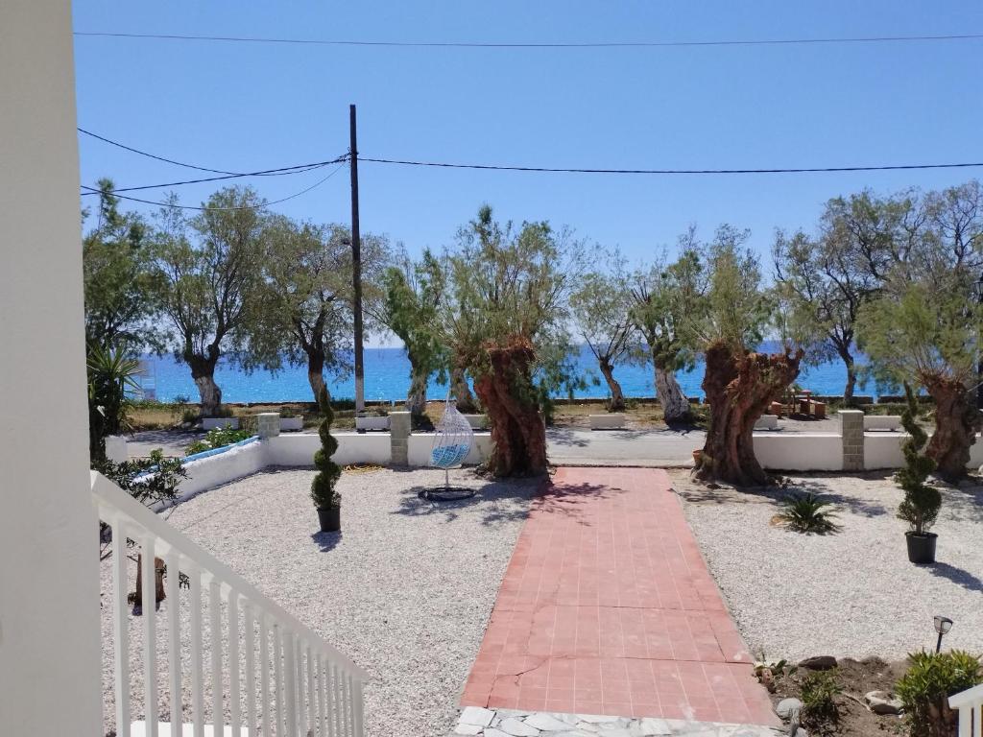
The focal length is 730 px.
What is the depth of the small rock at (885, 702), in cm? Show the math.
Endpoints: (864, 702), (901, 702)
Actual size ≈ 27.2 cm
Apparent size = 901 - 864 = 37 px
Distance from the camera = focal length * actual size / apparent size = 730 * 27.2 / 37 = 536.6 cm
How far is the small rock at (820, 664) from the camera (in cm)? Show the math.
Endpoints: (798, 663), (837, 663)
Actual size ≈ 32.7 cm
Apparent size = 837 - 798 = 39 px
Distance from the camera = focal length * actual size / apparent size = 730 * 32.7 / 39 = 612.1 cm
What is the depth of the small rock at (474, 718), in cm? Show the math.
Endpoints: (460, 715), (492, 718)
Actual size ≈ 24.5 cm
Apparent size = sqrt((492 - 460)^2 + (718 - 715)^2) = 32 px
Distance from the camera = focal length * actual size / apparent size = 730 * 24.5 / 32 = 558.9 cm
